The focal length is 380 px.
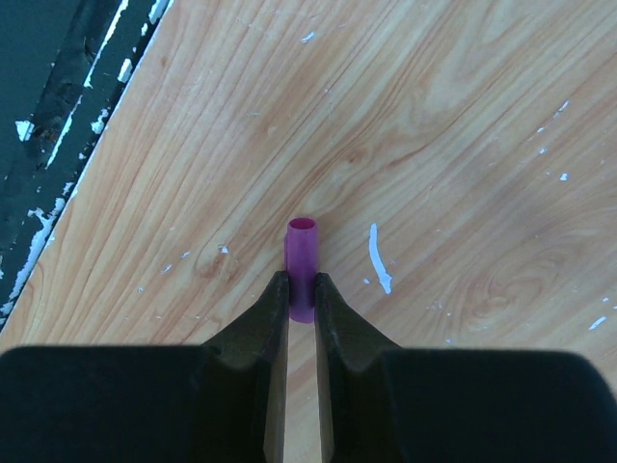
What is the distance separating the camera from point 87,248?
0.148m

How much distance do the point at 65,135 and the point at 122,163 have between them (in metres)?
0.020

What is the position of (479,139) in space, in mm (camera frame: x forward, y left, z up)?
(128, -60, 31)

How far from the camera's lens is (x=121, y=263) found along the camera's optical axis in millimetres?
151

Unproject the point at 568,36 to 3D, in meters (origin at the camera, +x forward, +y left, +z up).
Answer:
(0.113, -0.080, 0.059)

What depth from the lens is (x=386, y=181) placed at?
135 millimetres

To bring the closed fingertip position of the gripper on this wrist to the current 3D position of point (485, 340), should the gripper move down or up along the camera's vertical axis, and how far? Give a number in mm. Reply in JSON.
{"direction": "down", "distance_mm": 32}

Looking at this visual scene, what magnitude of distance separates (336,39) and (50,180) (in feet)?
0.366

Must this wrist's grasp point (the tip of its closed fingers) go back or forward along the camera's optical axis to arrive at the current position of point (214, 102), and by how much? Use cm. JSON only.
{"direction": "back", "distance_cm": 2.7}

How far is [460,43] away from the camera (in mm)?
114

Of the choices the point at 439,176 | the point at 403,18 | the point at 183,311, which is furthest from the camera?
the point at 183,311

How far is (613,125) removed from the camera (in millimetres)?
126

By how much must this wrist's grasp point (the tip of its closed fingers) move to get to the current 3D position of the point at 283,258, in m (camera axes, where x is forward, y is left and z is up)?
(0.001, 0.002, 0.008)

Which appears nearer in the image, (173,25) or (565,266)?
(173,25)

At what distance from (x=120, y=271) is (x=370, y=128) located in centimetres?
11.3

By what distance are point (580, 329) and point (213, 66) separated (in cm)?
18.9

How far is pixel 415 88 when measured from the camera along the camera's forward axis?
120mm

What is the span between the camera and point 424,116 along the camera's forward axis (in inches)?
4.90

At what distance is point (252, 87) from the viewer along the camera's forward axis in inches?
4.72

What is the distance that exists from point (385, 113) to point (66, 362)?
11.4 centimetres

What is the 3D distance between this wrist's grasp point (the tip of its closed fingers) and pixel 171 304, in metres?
0.054

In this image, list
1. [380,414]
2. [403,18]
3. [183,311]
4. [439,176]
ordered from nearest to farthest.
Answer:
[380,414] → [403,18] → [439,176] → [183,311]

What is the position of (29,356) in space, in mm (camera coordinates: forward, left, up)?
(34, 25, -12)

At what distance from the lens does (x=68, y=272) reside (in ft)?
0.501

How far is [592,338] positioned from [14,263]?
10.01 inches

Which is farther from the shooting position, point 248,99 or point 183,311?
point 183,311

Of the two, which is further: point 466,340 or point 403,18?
point 466,340
